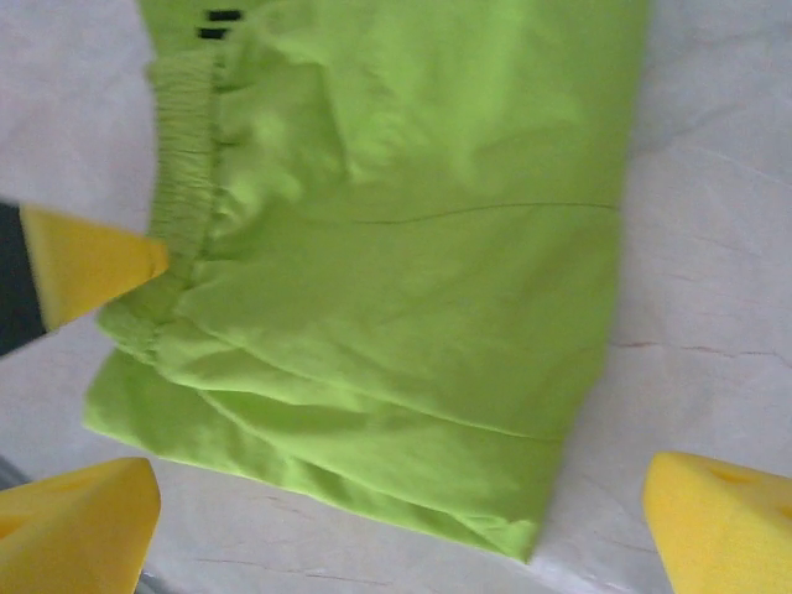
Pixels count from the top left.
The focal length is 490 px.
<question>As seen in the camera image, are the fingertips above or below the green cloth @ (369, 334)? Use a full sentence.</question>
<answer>The fingertips appear below the green cloth @ (369, 334) in the camera image.</answer>
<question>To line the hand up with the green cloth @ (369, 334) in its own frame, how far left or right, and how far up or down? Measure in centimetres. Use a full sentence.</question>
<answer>To center the green cloth @ (369, 334) on the tool axis, the gripper moves 1.0 centimetres to the left and 2.7 centimetres down.</answer>
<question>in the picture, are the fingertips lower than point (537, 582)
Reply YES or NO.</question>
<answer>NO.</answer>
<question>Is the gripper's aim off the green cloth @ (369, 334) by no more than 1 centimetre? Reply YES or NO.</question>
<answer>NO</answer>
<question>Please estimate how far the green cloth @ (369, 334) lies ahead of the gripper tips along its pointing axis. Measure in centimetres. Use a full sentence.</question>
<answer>The axial distance from the jaws to the green cloth @ (369, 334) is 10.1 centimetres.</answer>
